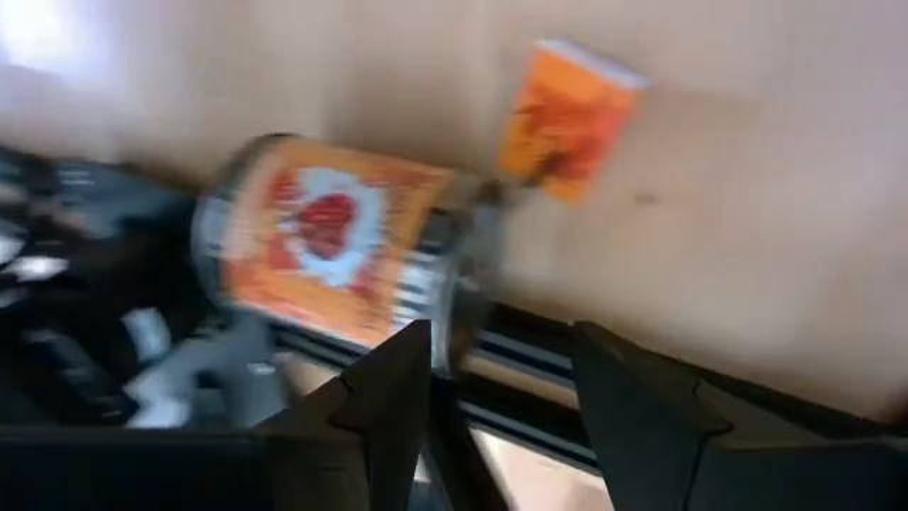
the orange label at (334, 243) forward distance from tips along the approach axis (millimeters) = 42
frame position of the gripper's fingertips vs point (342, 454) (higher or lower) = higher
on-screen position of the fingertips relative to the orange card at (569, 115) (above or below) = below
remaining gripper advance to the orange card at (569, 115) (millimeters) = 73
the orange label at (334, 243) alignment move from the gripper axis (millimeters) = 49 left, 11 up
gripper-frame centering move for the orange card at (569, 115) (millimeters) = 29 right, 48 up
